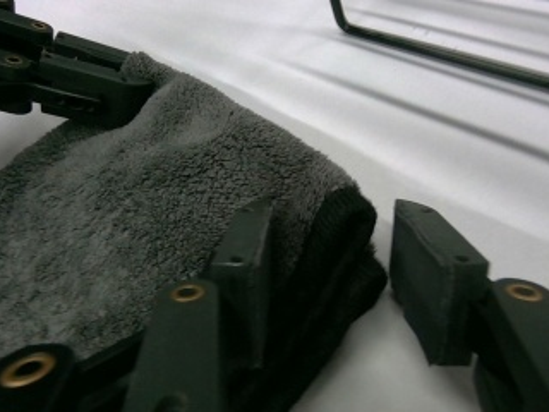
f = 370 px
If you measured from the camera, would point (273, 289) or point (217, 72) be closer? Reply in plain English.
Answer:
The nearer one is point (273, 289).
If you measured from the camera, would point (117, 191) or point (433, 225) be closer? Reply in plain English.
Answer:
The nearer one is point (433, 225).
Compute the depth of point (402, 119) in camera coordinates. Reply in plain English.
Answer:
0.132 meters or so.
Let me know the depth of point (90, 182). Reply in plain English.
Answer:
I'd say 0.131 meters.
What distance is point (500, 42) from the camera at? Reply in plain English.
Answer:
The depth is 0.132 meters.
